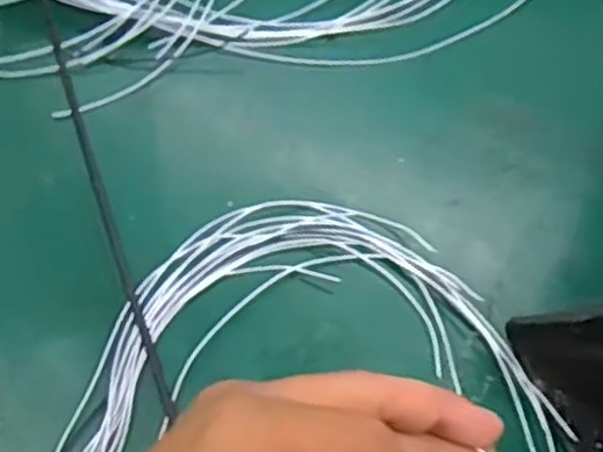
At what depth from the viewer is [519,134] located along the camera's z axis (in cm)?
46.7

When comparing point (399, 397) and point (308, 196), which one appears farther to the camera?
point (308, 196)

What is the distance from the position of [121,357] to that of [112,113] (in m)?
0.14

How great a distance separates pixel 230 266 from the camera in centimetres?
40.0

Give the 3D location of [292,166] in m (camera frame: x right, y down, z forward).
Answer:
(-0.006, -0.031, 0.441)

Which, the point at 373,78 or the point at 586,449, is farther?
the point at 373,78

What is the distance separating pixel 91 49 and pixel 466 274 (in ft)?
0.76

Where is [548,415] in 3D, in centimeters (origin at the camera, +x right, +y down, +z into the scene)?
(10.8, 8.5, 38.5)

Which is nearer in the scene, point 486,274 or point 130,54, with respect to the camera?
point 486,274

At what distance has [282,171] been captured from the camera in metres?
0.44

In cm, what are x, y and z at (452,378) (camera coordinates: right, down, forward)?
(6.8, 7.0, 38.9)

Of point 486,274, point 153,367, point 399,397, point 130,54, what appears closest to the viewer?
point 399,397

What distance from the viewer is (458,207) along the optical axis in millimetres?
443

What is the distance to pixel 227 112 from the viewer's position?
44.7cm

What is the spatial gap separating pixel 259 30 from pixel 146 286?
6.67 inches

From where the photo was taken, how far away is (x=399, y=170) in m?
0.44

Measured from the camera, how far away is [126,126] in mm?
432

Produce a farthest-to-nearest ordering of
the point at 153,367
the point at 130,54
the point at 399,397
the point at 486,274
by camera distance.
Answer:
the point at 130,54 > the point at 486,274 > the point at 153,367 > the point at 399,397

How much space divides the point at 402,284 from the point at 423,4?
0.18 metres

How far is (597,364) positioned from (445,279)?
75 mm

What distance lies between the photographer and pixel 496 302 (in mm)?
414

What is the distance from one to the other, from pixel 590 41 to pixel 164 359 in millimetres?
306

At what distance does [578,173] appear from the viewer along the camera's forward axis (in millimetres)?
466
